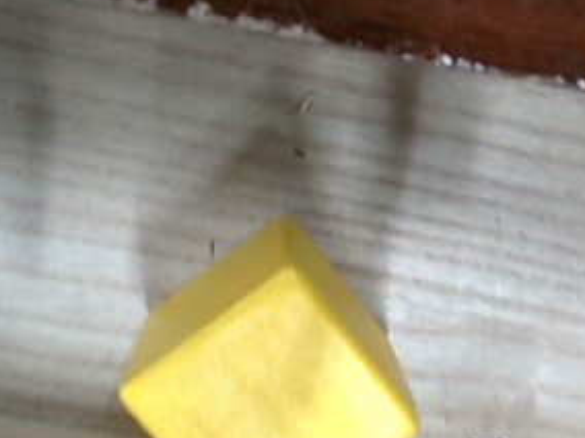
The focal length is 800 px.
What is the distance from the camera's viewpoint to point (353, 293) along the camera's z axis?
0.695 feet

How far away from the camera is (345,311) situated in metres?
0.180

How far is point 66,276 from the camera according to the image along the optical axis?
213mm

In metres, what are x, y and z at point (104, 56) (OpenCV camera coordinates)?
(-0.048, -0.041, 0.199)

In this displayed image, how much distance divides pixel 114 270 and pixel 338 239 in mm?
60

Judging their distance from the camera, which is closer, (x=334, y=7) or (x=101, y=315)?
(x=334, y=7)

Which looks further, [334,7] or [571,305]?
[571,305]

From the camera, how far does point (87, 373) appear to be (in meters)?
0.220

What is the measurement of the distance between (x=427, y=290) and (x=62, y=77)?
111 millimetres

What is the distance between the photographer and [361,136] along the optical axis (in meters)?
0.205

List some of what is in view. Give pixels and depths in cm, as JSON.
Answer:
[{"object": "yellow block", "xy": [270, 377], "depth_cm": 17.1}]

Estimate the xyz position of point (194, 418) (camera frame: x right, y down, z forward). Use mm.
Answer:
(-21, 43, 174)

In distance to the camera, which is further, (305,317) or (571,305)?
(571,305)

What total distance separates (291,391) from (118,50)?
9.4cm

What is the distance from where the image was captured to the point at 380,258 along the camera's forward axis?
21.3cm

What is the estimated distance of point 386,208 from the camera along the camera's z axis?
210 mm

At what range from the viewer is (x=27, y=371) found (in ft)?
0.719

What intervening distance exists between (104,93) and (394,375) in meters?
0.100
